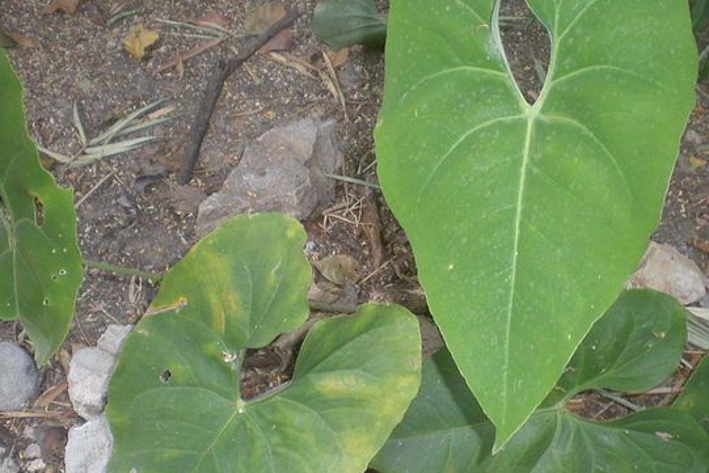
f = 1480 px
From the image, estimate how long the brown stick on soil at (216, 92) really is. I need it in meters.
approx. 0.158 m
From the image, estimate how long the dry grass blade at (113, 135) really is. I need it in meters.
approx. 0.100 m
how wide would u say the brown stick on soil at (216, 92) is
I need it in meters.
approx. 0.012 m
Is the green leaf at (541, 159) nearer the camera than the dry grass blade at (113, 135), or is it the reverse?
the green leaf
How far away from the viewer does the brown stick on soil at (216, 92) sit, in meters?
approx. 1.151 m
